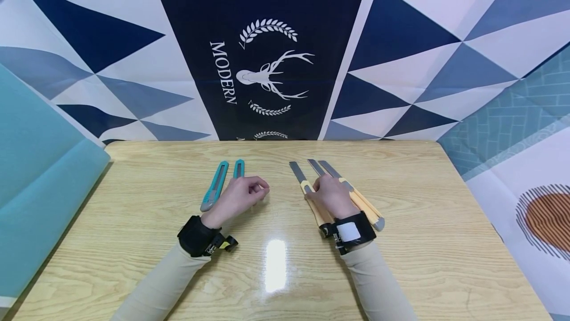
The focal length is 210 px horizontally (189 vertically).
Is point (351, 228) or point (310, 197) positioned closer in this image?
point (351, 228)

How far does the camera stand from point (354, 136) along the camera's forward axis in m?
0.615

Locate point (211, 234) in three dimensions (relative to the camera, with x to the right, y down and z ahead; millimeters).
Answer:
(-117, 144, 370)

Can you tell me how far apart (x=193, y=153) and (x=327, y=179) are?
1.300 ft

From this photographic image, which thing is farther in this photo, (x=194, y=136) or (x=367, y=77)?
(x=194, y=136)

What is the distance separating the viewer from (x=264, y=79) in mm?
446

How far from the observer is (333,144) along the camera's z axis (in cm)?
63.6

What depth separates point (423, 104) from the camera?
48.3 centimetres

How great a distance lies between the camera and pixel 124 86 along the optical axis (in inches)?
17.81

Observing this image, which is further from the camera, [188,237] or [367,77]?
[367,77]

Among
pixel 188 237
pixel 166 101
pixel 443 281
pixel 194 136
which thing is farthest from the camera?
pixel 194 136

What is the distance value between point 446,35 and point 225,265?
0.612 meters

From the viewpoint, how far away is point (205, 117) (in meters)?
0.559

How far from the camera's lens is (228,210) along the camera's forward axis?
0.380 metres

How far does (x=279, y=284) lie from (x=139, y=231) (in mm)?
330

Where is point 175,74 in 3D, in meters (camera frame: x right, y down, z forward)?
(-0.210, -0.194, 0.431)

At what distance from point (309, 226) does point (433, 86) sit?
41.9cm

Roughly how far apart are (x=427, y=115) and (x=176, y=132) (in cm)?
68.0

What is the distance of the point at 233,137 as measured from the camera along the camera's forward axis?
0.637 meters

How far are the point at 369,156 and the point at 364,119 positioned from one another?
12.5 cm

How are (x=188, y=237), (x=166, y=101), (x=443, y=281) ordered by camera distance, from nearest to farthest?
(x=188, y=237) < (x=443, y=281) < (x=166, y=101)

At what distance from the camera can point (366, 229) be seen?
1.196 feet

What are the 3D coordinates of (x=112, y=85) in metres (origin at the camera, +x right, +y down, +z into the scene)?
(-0.354, -0.178, 0.451)
